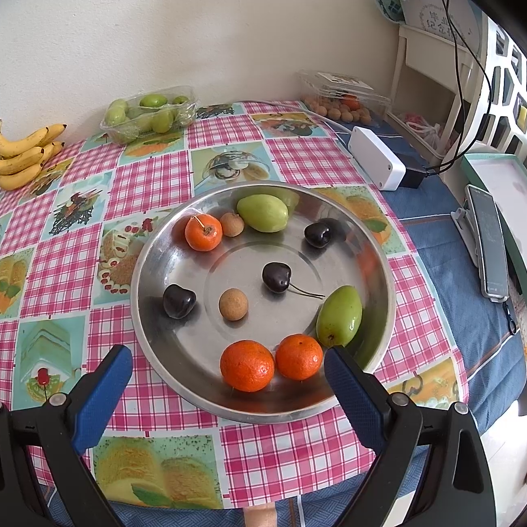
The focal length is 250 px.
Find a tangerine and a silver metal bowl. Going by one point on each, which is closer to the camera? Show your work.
Tangerine: pixel (247, 363), depth ≈ 16.2 cm
Silver metal bowl: pixel (183, 350), depth ≈ 20.3 cm
Comparison: 16.2 < 20.3
Closer to the camera: tangerine
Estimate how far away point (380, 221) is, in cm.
25.7
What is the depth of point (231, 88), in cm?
42.1
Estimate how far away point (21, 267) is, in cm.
27.4
